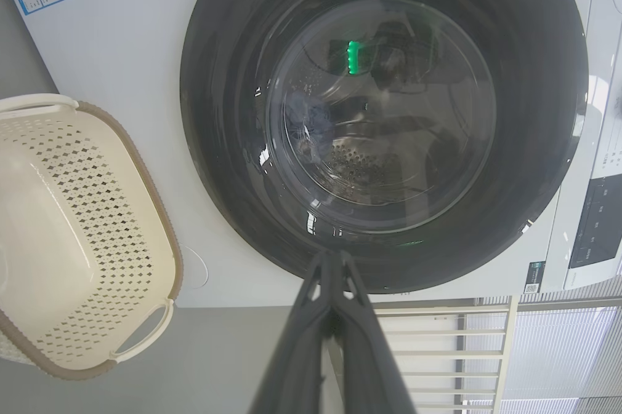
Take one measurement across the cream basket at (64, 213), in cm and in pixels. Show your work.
True size ≈ 29.9 cm
Edges: (64, 96), (64, 378)
Apparent size = 378 - 96 = 282 px
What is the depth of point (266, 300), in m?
0.57
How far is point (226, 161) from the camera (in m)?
0.40
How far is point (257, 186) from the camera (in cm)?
42.7
